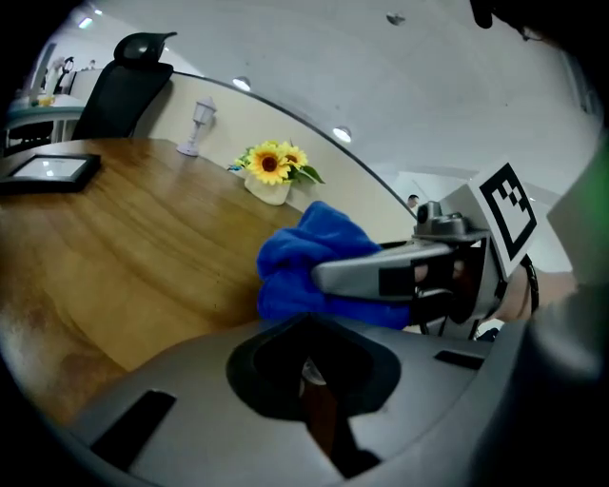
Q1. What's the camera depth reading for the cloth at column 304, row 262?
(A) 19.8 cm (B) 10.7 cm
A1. (B) 10.7 cm

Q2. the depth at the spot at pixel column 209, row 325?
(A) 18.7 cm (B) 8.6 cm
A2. (B) 8.6 cm

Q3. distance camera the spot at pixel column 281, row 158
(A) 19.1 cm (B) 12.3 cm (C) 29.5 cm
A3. (C) 29.5 cm

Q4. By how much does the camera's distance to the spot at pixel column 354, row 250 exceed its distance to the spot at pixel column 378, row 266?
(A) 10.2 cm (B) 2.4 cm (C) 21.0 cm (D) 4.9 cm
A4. (B) 2.4 cm

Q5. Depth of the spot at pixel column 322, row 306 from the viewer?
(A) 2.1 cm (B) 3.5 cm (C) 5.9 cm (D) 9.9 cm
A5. (D) 9.9 cm

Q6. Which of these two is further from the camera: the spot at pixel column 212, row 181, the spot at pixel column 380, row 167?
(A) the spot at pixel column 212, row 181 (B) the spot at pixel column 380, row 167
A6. (B) the spot at pixel column 380, row 167

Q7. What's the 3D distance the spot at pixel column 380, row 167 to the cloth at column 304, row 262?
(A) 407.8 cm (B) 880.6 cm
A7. (A) 407.8 cm

